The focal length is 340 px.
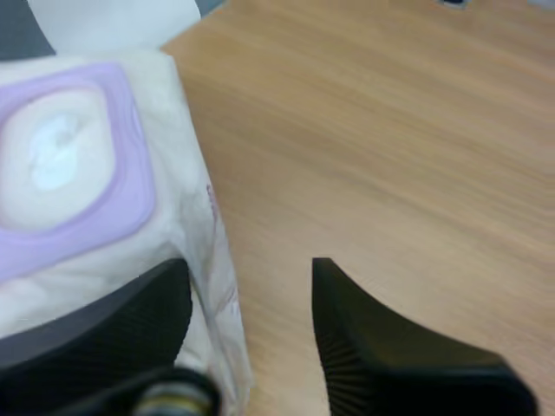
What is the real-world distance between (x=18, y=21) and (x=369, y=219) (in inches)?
9.89

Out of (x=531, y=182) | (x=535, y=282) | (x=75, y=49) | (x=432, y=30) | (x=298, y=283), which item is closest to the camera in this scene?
(x=298, y=283)

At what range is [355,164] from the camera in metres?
0.25

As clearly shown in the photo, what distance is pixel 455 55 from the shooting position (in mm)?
376

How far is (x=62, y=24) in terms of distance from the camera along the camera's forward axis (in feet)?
0.75

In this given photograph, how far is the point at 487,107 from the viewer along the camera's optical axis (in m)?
0.33

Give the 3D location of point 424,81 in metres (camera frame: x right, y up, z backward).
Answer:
(0.140, 0.124, -0.333)

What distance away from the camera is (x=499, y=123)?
12.31 inches

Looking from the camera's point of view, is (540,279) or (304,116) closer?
(540,279)

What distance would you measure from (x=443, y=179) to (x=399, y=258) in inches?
3.44

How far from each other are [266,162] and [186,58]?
0.436 feet

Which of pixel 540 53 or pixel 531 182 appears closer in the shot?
pixel 531 182

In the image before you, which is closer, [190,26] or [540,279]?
[540,279]

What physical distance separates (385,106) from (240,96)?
0.13 m

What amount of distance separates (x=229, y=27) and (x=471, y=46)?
0.28m

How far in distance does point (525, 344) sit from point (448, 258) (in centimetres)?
6.2

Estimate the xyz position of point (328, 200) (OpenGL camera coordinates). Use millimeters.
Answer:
(30, 4, -229)

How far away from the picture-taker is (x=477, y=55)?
0.38 m

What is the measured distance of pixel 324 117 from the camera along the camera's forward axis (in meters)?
0.28

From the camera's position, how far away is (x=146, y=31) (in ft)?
0.97

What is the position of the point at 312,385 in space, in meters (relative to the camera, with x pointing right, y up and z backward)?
(0.014, -0.087, -0.163)

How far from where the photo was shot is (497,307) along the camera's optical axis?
20.4cm

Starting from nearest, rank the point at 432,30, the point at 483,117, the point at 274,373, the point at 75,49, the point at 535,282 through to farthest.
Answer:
the point at 274,373 < the point at 535,282 < the point at 75,49 < the point at 483,117 < the point at 432,30
